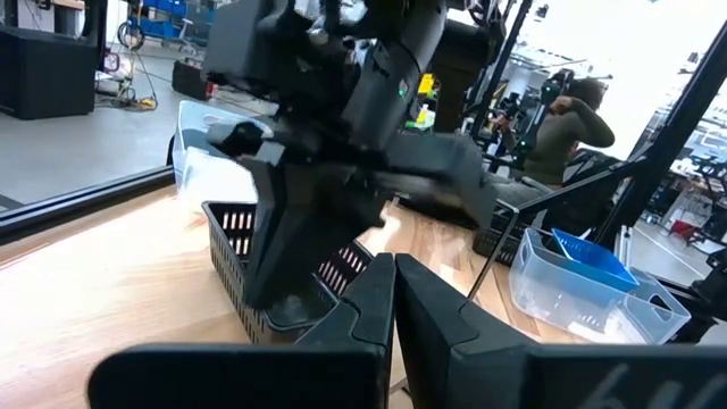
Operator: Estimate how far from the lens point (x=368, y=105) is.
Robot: approximately 16.7 cm
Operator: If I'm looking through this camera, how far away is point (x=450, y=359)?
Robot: approximately 5.9 cm
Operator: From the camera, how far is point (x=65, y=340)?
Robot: approximately 26.3 cm
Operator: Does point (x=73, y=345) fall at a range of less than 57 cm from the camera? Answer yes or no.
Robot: yes
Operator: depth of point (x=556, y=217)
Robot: approximately 72.8 cm
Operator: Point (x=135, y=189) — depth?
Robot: approximately 46.9 cm
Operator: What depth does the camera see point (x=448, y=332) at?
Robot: approximately 6.2 cm
